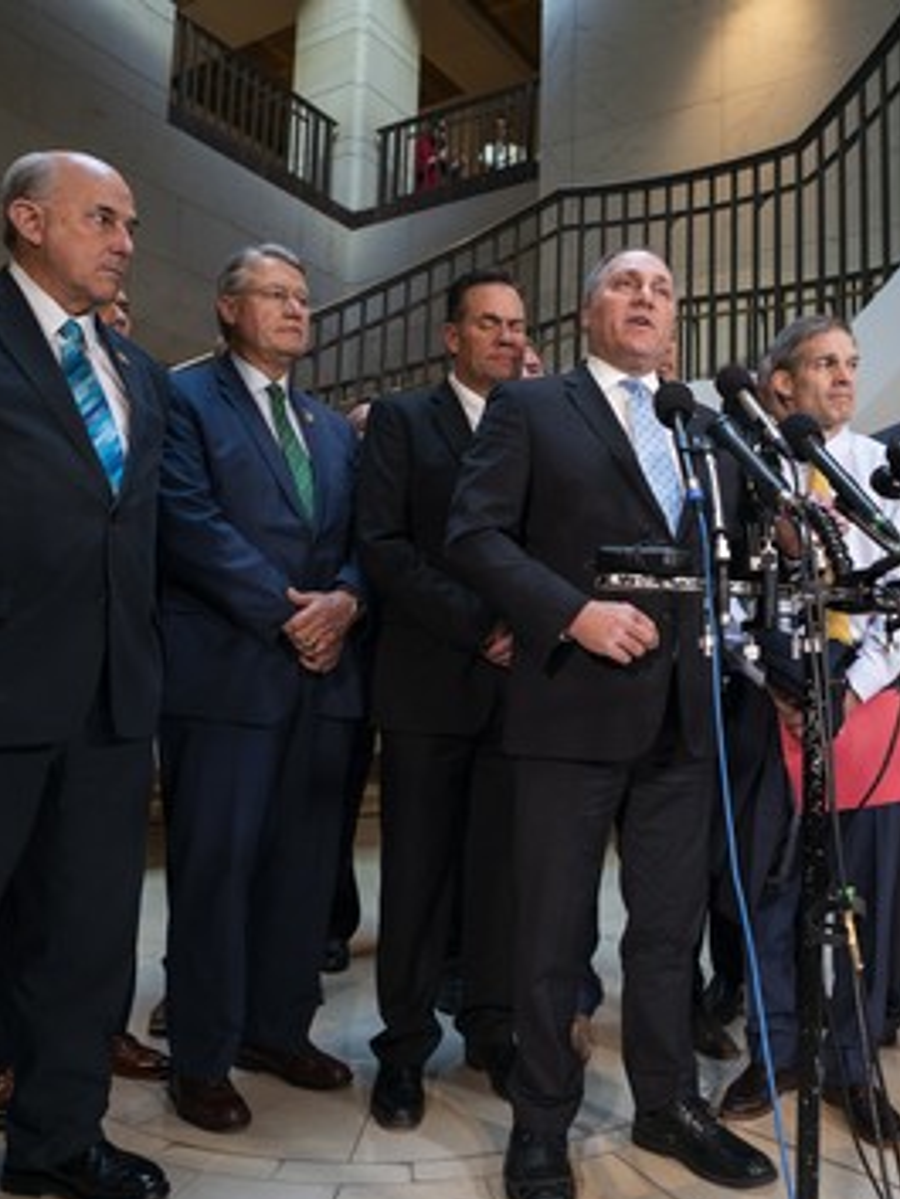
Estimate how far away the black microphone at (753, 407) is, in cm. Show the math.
Opposite edges: (729, 365), (779, 461)
True size across the line of sight: about 13.9 cm
Apparent size = sqrt((779 - 729)^2 + (461 - 365)^2) = 108 px
Focal length: about 1060 px
Depth = focal length * true size / apparent size = 1060 * 13.9 / 108 = 136.4 cm
